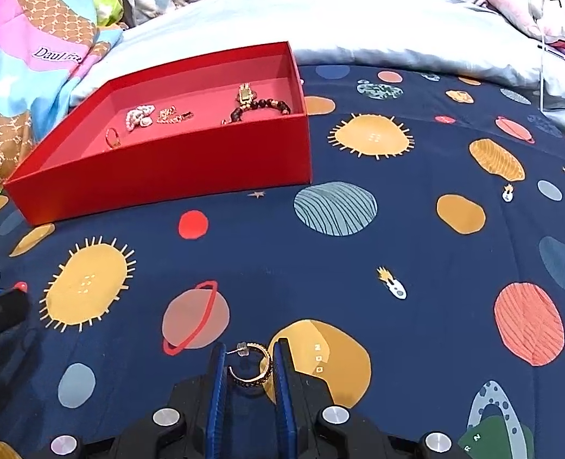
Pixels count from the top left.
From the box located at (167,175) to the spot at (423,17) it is 74.2 centimeters.
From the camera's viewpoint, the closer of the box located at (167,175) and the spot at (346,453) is the spot at (346,453).
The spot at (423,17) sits 62.2 centimeters from the camera.
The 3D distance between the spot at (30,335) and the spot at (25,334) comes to 0.4 centimeters.
